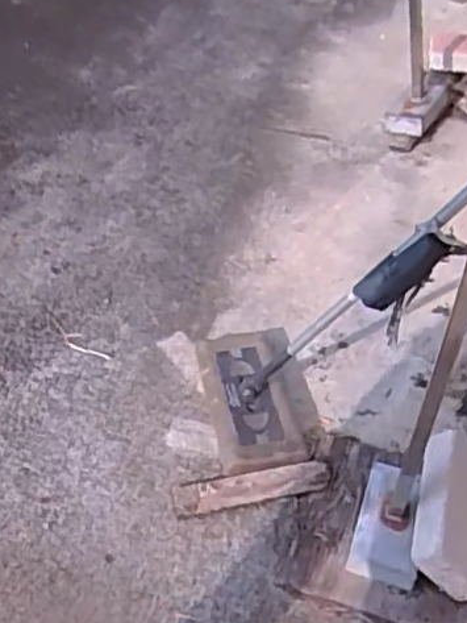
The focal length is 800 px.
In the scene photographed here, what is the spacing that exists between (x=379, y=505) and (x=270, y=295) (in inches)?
21.28

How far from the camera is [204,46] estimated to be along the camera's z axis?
2.461 metres

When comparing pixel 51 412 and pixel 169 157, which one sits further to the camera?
pixel 169 157

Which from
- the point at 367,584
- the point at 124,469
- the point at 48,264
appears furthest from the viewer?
the point at 48,264

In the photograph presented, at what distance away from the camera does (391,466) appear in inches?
50.08

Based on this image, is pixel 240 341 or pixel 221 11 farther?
pixel 221 11

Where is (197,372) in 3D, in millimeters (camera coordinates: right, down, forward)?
(-65, 111, 1463)

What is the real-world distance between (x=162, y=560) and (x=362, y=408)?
45.0 centimetres

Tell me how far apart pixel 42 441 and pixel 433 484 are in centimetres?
65.2

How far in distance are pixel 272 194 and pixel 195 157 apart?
11.58 inches

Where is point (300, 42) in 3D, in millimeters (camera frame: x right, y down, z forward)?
(193, -778, 2412)

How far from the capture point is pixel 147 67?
2297mm

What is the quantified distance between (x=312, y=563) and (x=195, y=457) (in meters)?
0.264

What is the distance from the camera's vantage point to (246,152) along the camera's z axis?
1.945 metres

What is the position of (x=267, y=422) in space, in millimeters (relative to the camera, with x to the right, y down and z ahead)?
(57, 185, 1335)

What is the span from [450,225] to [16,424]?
0.800m

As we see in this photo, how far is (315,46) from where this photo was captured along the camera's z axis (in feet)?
7.598

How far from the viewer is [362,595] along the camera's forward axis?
1159 mm

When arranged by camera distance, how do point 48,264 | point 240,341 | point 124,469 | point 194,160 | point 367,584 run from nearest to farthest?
point 367,584 < point 124,469 < point 240,341 < point 48,264 < point 194,160

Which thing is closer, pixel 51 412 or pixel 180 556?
pixel 180 556

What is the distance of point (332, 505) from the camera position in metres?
1.260

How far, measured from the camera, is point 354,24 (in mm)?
2567

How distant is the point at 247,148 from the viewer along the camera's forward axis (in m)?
1.948
